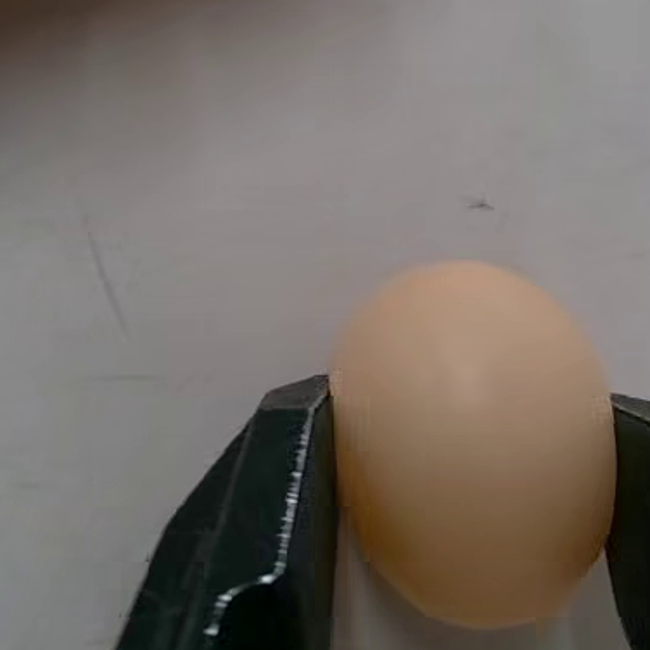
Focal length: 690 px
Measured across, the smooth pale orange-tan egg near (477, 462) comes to 3.4 centimetres.
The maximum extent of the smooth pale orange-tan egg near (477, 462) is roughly 4.8 centimetres.
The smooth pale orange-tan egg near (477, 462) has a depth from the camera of 7.7 centimetres.
